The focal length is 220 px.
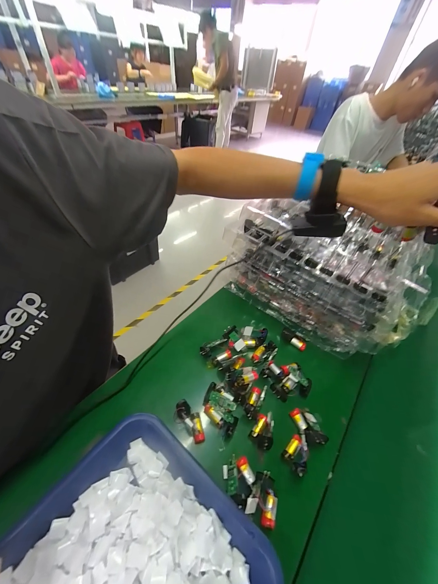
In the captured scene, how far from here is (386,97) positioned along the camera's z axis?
978 mm

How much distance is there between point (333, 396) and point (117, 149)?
0.599m

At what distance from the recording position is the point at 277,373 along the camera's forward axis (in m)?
0.389

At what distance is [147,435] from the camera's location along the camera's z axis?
1.007ft

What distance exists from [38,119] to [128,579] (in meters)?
0.421

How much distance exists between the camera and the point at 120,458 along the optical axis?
0.296m

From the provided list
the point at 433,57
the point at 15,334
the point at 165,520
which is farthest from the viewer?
the point at 433,57

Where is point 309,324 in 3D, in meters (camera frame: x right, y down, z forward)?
(0.181, 0.065, 0.440)

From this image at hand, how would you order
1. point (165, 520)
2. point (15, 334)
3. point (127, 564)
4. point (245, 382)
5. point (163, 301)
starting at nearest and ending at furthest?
point (15, 334)
point (127, 564)
point (165, 520)
point (245, 382)
point (163, 301)

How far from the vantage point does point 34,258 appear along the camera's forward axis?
6.97 inches

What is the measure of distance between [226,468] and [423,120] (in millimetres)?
2478

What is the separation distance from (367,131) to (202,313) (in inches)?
50.15

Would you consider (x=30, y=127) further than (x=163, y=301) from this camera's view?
No

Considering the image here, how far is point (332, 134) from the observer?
3.841ft

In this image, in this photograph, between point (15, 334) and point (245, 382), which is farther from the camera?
point (245, 382)

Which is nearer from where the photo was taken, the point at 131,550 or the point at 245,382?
the point at 131,550

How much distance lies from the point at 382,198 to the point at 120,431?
45.3 cm

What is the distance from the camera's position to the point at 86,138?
0.641 ft

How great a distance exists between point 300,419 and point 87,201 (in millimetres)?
407

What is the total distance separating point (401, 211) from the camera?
0.265 metres

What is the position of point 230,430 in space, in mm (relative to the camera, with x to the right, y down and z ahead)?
(17, 199, 315)

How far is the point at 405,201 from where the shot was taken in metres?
0.257

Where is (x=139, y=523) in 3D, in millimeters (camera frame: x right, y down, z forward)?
(-91, 264, 249)
